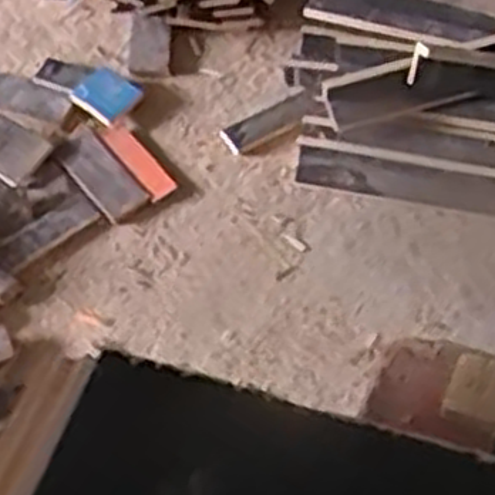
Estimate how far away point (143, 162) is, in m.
1.54
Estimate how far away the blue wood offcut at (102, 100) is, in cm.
160.9
